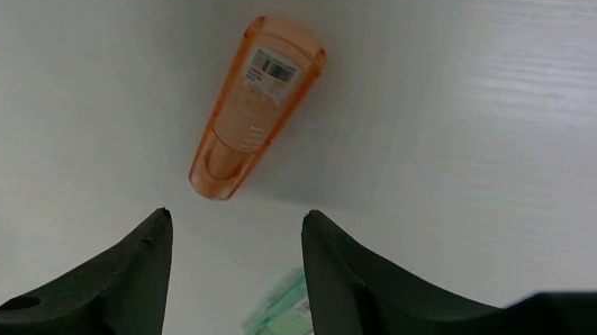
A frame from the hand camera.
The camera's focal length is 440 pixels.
Q: Would the orange marker @ [258, 108] need a longer hook than the pale green marker @ [281, 317] to pull it in to the camera?
A: no
Q: In a depth image where larger numbers mean farther from the camera, which would have the larger value, the orange marker @ [258, 108] or the pale green marker @ [281, 317]?
A: the pale green marker
